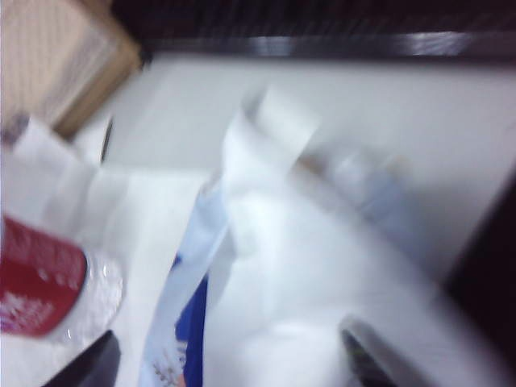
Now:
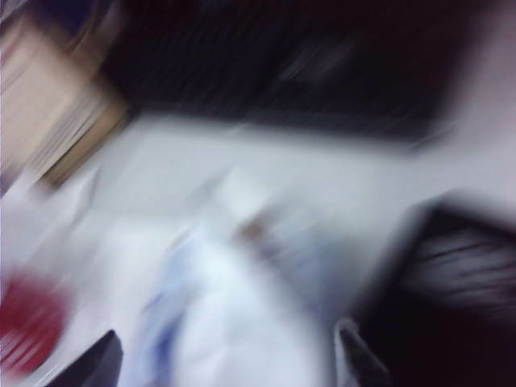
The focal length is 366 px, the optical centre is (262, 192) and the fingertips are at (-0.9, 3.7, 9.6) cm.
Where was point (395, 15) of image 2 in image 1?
out of view
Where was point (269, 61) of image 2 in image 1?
out of view
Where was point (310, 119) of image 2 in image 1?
[360, 43]
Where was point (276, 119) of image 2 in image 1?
[316, 47]
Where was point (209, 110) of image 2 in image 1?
[233, 43]
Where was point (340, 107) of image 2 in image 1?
[402, 23]
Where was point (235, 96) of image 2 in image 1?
[264, 22]
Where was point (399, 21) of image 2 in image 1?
out of view
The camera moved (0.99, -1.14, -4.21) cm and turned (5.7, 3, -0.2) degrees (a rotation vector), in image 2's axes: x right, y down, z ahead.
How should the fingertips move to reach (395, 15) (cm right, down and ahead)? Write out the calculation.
In image 1: out of view, so can't triangulate
Depth: about 25.1 cm
Right of the camera: about 9.0 cm
Down from the camera: about -12.0 cm
From the fingertips = (right, down, depth) - fingertips = (9.0, -12.0, 25.1) - (-0.9, 3.7, 9.6) = (9.9, -15.7, 15.5) cm
Between the fingers? no
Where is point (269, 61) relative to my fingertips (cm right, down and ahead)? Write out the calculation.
In image 1: out of view, so can't triangulate
Depth: about 30.7 cm
Right of the camera = (x - centre x) * depth / focal length = (269 - 262) * 30.7 / 366 = 0.6 cm
Down from the camera = (y - centre y) * depth / focal length = (61 - 192) * 30.7 / 366 = -11.0 cm
From the fingertips = (right, down, depth) - fingertips = (0.6, -11.0, 30.7) - (-0.9, 3.7, 9.6) = (1.5, -14.7, 21.1) cm
Between the fingers? no
